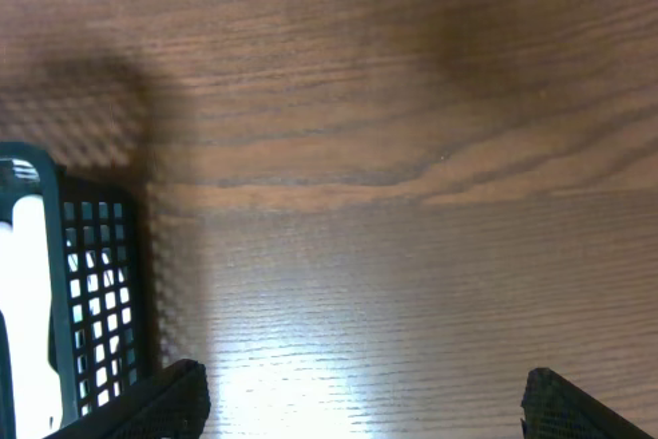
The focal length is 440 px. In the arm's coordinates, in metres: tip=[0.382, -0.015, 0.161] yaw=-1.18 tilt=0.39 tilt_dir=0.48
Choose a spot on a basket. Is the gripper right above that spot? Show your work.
Basket: at (98, 280)
Spot straight below the gripper: (373, 286)
Error right in the image ≈ -0.140 m
Error up in the image ≈ 0.008 m
Image right, in the arm's axes = (cos(yaw), sin(yaw)) = (cos(-1.18), sin(-1.18)) = (0.381, -0.925)
Image up, in the arm's axes = (-sin(yaw), cos(yaw)) = (0.925, 0.381)
Move = error right · image right + error up · image up = -0.140 · (0.381, -0.925) + 0.008 · (0.925, 0.381) = (-0.046, 0.133) m
Goal = tip + move = (0.382, -0.015) + (-0.046, 0.133) = (0.336, 0.118) m
Length of the move = √((-0.046)² + 0.133²) = 0.141 m
Lined up (within 0.02 m)? 0.141 ≥ 0.02, so no
